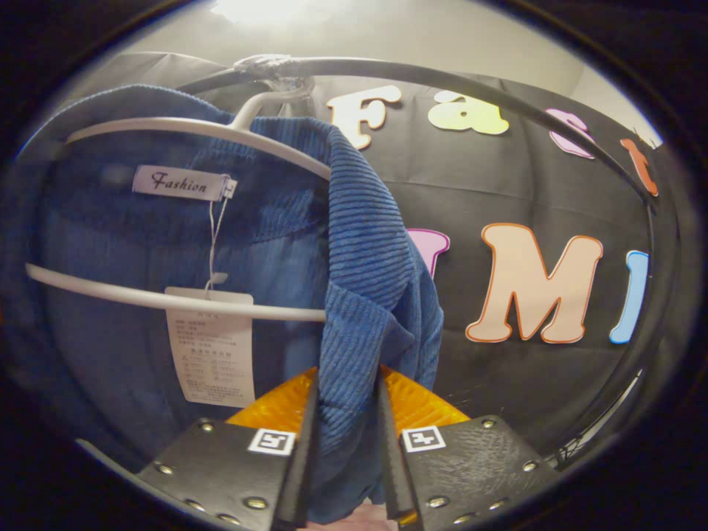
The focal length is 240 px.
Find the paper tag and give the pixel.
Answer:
[211,346]

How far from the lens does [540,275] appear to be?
15.72 inches

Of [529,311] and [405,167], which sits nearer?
[529,311]

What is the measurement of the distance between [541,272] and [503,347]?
8.39 inches

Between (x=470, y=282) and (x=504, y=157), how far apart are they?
0.383 metres

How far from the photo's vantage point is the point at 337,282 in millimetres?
113

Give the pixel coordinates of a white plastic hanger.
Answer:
(190, 126)

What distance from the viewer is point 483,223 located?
463 mm

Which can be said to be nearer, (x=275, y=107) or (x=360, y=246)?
(x=360, y=246)

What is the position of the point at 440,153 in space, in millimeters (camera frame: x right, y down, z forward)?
(229, -335, 523)

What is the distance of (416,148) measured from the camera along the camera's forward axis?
55.0cm

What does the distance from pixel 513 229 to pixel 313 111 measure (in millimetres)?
848

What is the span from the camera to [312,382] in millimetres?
109

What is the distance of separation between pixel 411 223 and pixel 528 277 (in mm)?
306

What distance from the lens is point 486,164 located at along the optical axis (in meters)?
0.472

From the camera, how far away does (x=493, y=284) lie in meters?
0.442

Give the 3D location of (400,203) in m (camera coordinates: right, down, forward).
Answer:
(0.114, -0.172, 0.547)

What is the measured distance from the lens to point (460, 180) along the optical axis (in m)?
0.495

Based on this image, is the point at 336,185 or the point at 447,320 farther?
the point at 447,320
